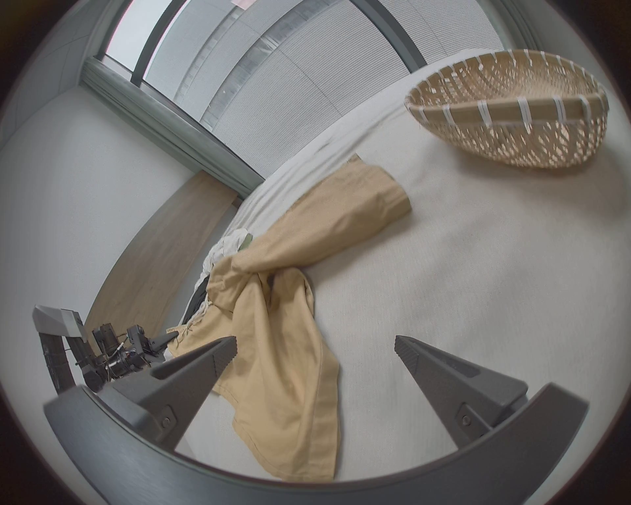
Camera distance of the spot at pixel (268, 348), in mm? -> 167 mm
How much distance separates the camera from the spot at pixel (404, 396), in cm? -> 8.4 cm
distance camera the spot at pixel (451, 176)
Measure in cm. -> 14.1 cm
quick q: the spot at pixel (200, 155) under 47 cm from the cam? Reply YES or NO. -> NO
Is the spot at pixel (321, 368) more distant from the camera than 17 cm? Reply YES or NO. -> NO
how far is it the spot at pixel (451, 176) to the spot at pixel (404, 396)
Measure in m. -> 0.204 m
